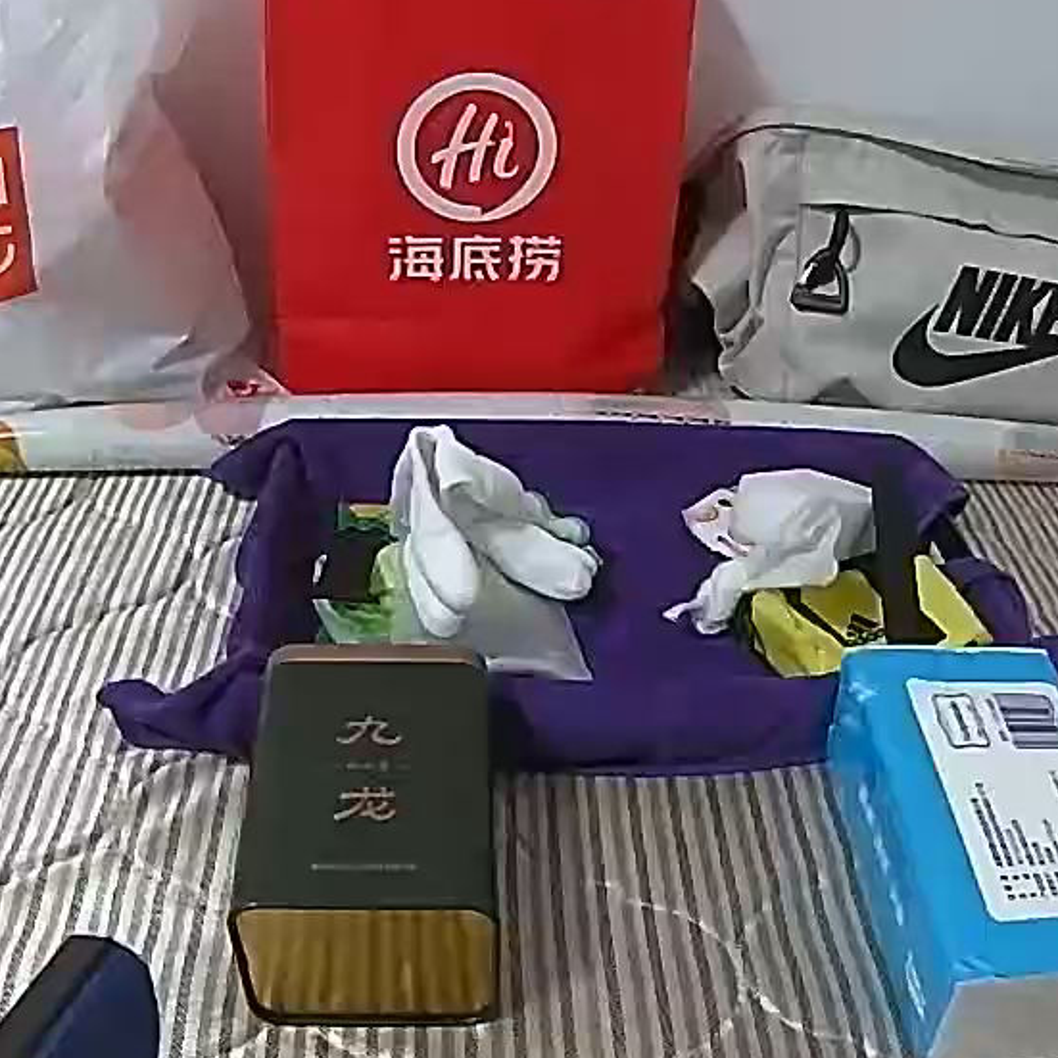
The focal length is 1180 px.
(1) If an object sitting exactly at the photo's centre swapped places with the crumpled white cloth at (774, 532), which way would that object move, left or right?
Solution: Right.
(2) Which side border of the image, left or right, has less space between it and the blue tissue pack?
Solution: Right.
